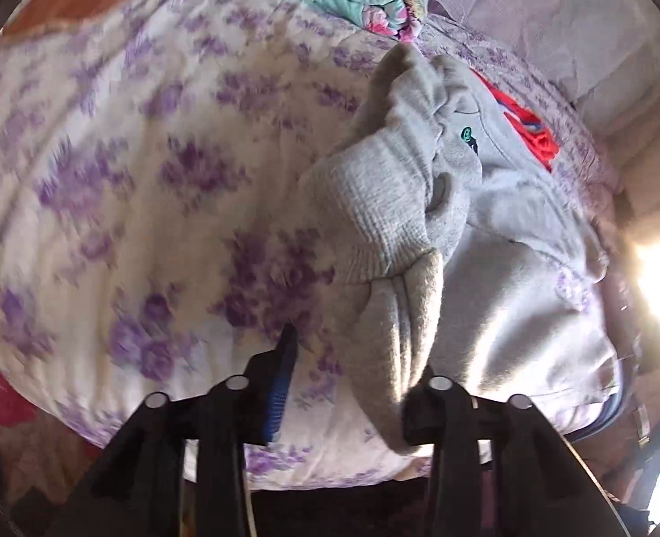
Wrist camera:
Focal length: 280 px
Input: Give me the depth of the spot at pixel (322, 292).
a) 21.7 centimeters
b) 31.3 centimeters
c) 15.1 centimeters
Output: c
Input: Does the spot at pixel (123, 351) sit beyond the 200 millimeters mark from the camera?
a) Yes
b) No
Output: b
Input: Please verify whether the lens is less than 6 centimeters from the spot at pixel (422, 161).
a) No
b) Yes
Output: a
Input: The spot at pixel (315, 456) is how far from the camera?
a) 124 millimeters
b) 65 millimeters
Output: a
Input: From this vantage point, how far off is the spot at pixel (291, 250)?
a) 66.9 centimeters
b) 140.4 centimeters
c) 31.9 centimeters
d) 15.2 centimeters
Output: d
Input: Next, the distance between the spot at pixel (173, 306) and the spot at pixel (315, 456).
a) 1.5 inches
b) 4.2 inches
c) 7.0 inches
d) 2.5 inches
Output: b
